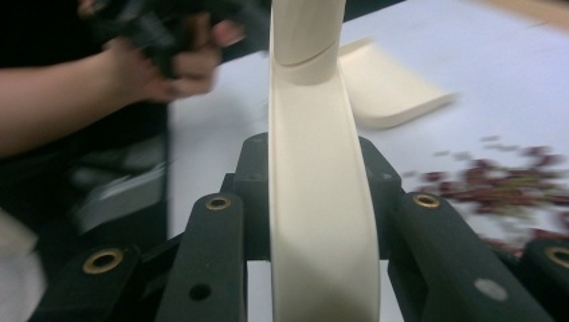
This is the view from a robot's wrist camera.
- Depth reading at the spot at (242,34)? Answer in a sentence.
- The depth is 231 mm.
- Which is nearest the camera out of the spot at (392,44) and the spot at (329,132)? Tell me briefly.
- The spot at (329,132), I think.
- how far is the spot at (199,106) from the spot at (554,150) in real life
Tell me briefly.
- approx 390 mm
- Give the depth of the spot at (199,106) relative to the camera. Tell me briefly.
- Depth: 412 mm.
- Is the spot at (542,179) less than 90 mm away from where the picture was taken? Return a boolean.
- false
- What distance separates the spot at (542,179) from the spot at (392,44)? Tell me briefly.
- Around 264 mm.
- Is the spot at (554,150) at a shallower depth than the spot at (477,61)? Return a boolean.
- true
